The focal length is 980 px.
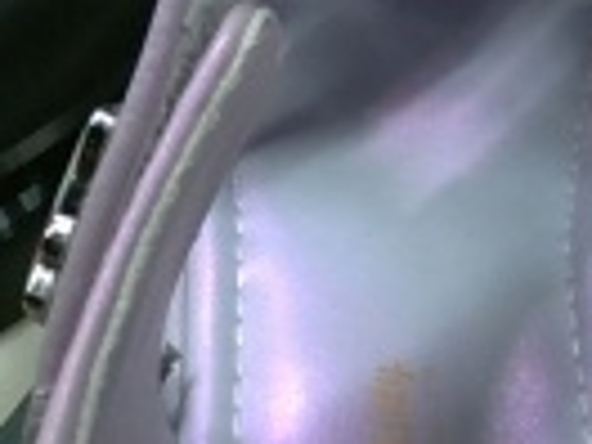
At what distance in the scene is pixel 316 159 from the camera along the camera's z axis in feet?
0.36

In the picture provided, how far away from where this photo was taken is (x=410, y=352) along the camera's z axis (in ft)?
0.30

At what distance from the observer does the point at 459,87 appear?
0.12 m

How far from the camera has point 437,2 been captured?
12.6cm

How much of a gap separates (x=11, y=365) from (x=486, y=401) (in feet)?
0.74

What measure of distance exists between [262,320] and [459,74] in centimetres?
4.3

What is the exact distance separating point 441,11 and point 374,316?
0.05 metres

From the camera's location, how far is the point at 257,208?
0.10 m

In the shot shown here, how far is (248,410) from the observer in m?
0.09

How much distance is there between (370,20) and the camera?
0.13 metres

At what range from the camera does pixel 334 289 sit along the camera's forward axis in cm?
9.6

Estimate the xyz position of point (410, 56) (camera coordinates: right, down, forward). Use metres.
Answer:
(0.014, -0.020, 0.122)

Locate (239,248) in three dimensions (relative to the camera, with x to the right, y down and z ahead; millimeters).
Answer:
(-6, 3, 100)

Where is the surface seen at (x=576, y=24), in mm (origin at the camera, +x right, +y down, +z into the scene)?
(34, -24, 122)

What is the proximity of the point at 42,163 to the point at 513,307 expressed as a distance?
0.331 ft

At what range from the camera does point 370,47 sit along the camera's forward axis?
12.4 cm
